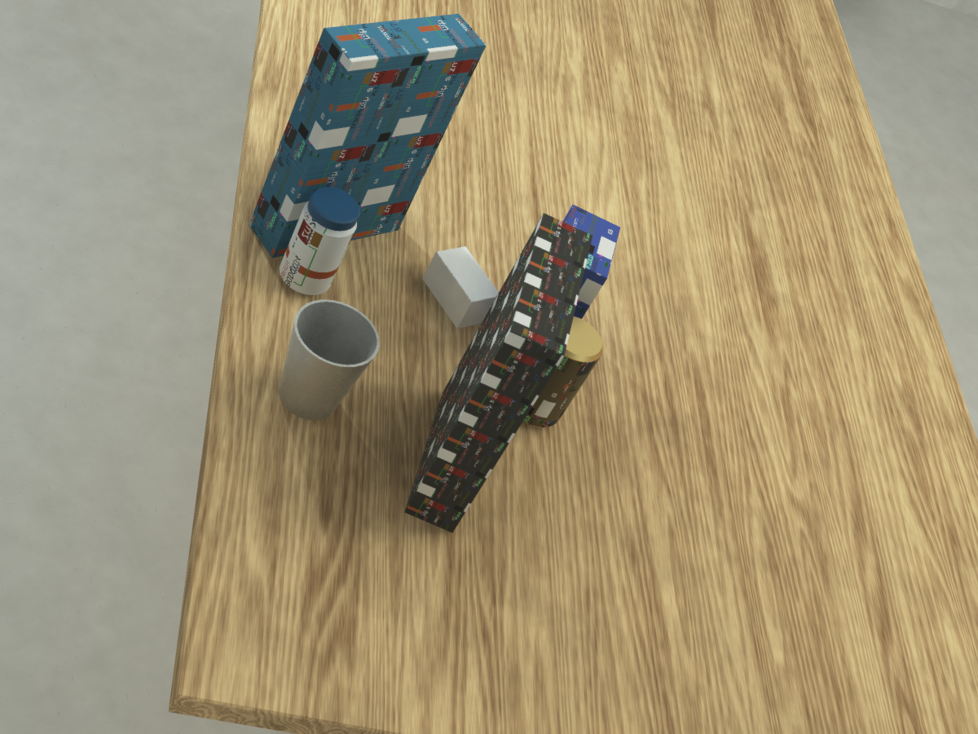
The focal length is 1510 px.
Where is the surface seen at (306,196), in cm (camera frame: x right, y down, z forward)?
(-19.9, -18.5, 164.0)

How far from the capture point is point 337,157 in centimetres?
161.8

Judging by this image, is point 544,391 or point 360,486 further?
point 544,391

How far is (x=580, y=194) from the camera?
6.571ft

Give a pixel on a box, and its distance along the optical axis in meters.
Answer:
(501, 373), 1.373 meters

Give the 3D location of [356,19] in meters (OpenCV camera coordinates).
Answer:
(-0.182, -0.478, 2.071)

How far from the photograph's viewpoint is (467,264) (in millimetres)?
1744

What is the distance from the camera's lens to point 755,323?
196.4 centimetres

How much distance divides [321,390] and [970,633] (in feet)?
2.641

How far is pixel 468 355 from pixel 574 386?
132mm

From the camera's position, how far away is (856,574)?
67.84 inches

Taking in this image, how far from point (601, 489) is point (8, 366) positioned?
1.111m

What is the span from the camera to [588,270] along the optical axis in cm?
164.1

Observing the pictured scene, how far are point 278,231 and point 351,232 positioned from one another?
0.100m

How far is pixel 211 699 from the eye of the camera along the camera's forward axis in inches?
51.35

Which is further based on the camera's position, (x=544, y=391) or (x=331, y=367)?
(x=544, y=391)

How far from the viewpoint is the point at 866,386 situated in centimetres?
196.6
